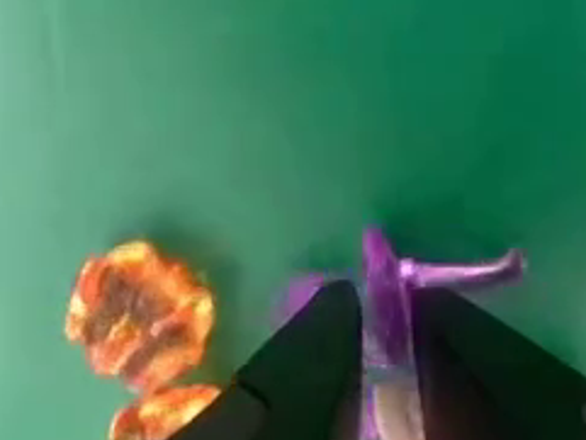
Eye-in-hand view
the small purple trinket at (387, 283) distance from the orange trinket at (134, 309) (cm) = 3.7
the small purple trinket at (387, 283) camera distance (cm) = 10.2
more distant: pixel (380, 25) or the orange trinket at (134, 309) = orange trinket at (134, 309)
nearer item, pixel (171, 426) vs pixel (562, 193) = pixel (562, 193)
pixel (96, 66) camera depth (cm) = 10.0
